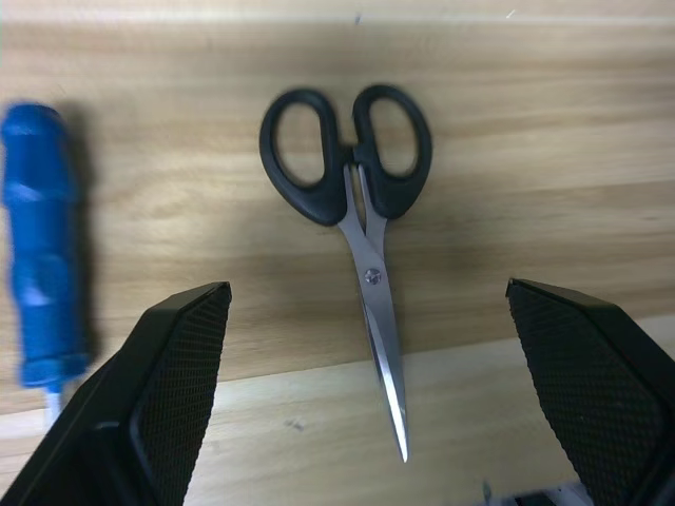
Q1. Which of these is closer to the viewer: the point at (27, 308) or the point at (140, 57)?
A1. The point at (27, 308).

Q2. Which of these is closer to the viewer: the point at (245, 409) or the point at (563, 142)?
A2. The point at (245, 409).

Q3. Please determine how far apart the point at (479, 158) and the point at (563, 142) are. In centimetres, please.
A3. 4.3 cm.

Q4. I'd like the distance from the camera to the point at (348, 180). In centimetres, please.
A4. 16.1 cm.

Q5. What's the distance between the point at (245, 409) and the point at (27, 308), in centimetres?
A5. 7.6 cm.

Q6. I need the actual distance from the point at (348, 180) to the point at (232, 51), not the on-screen one. In centimetres, please.
A6. 7.3 cm.

